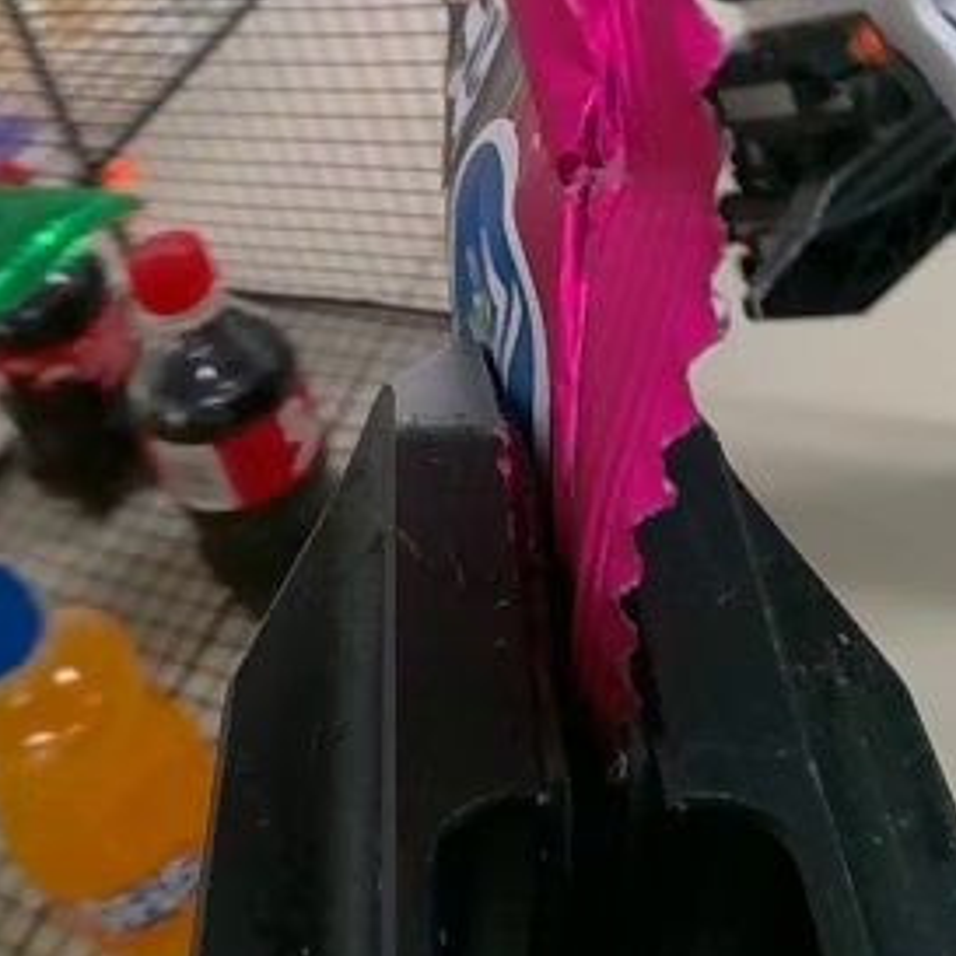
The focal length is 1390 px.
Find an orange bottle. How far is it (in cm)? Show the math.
Location: (89, 765)
Edge pixels: (2, 821), (167, 696)
Span in the image = sqrt((167 - 2)**2 + (821 - 696)**2) = 207 px
Real span ~ 5.2 cm
Depth = focal length * real span / span in the image = 1390 * 5.2 / 207 = 34.9 cm
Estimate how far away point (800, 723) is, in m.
0.063
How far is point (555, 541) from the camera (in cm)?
7.0
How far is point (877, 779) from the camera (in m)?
0.062
